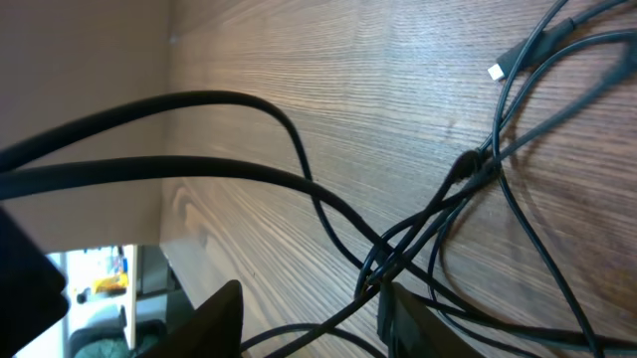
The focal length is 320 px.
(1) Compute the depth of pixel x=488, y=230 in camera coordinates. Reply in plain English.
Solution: Pixel x=488, y=230 lies at roughly 0.186 m from the camera.
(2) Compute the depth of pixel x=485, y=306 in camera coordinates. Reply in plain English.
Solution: Pixel x=485, y=306 lies at roughly 0.188 m from the camera.
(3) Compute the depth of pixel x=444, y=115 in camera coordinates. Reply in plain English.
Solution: Pixel x=444, y=115 lies at roughly 0.207 m from the camera.
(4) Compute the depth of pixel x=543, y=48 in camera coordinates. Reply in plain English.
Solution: Pixel x=543, y=48 lies at roughly 0.159 m from the camera.
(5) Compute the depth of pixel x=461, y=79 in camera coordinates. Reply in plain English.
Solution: Pixel x=461, y=79 lies at roughly 0.198 m from the camera.
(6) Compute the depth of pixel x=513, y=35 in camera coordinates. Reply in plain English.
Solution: Pixel x=513, y=35 lies at roughly 0.175 m from the camera.
